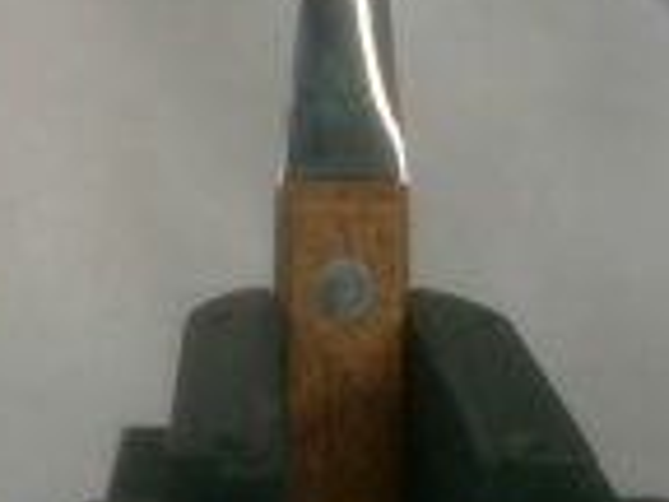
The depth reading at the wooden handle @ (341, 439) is 86 mm.
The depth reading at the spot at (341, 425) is 86 mm.
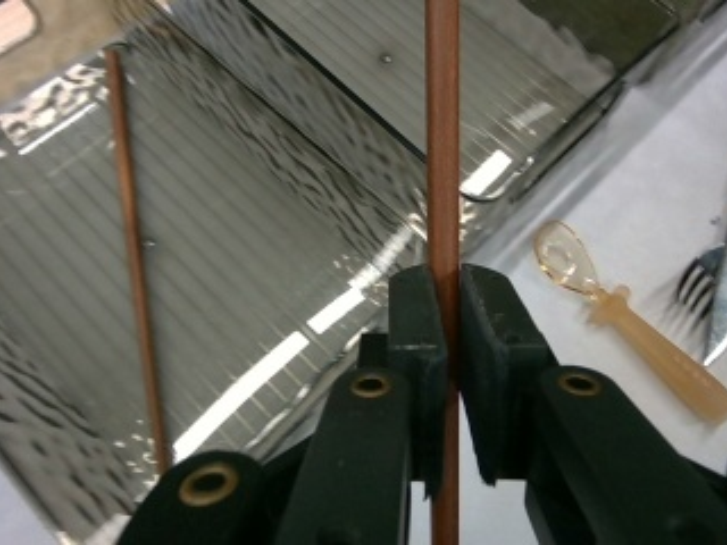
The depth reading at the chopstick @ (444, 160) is 90 mm.
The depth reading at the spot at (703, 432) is 231 mm.
